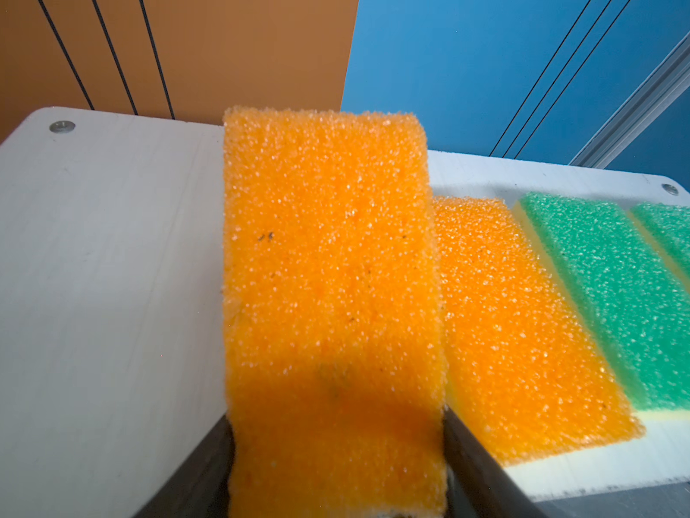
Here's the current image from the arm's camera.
Would you say point (x=87, y=454) or point (x=646, y=460) is farther from the camera?
Answer: point (x=646, y=460)
Figure out whether point (x=541, y=440) or the held orange sponge @ (x=329, y=269) is nearer the camera.
Answer: the held orange sponge @ (x=329, y=269)
Which is closer to where the photo was taken from, point (x=317, y=211) or point (x=135, y=135)?
Answer: point (x=317, y=211)
Depth of point (x=147, y=375) from the viewer?
Answer: 10.5 centimeters
Where along the depth axis is point (x=563, y=215), counting from the camera?
Answer: 17.3 centimeters
